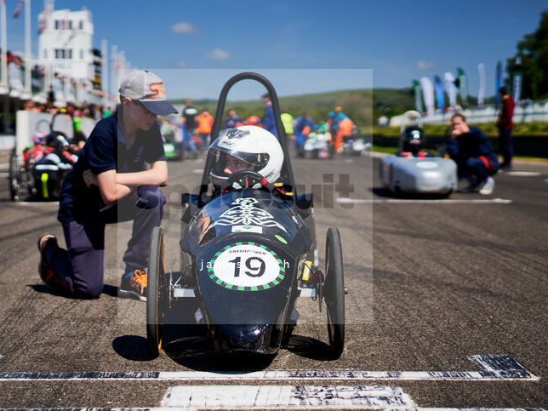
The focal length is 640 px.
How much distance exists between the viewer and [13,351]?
134 inches

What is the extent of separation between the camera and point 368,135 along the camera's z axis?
3200cm

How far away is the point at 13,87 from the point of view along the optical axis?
36.5 m

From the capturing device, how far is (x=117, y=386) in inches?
116

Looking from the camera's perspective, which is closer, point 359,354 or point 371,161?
point 359,354

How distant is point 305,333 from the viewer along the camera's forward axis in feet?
12.5

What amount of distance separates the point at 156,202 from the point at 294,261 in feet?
5.76

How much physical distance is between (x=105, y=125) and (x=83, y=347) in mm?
1592

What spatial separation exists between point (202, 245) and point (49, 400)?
1.09 m

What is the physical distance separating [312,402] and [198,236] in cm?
118

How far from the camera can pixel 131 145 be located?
458 cm

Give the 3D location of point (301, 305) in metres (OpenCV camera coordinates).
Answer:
(0.19, 0.71, 4.50)

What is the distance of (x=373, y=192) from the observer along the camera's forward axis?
1245 cm

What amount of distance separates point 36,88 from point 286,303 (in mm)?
41735

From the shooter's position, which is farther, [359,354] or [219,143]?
[219,143]

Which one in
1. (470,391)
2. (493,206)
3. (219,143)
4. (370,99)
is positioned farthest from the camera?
(493,206)

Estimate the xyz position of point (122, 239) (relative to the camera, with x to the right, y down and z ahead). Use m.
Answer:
(-1.71, 0.38, 7.13)

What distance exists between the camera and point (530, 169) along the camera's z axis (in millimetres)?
18926

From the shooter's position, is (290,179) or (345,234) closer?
(290,179)

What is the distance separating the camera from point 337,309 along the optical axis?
10.4 feet

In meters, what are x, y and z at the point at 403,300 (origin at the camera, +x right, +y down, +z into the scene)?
(0.93, 0.68, 4.62)

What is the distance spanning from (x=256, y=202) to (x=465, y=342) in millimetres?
1432

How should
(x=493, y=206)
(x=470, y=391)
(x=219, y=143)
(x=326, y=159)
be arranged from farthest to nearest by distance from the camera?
1. (x=326, y=159)
2. (x=493, y=206)
3. (x=219, y=143)
4. (x=470, y=391)
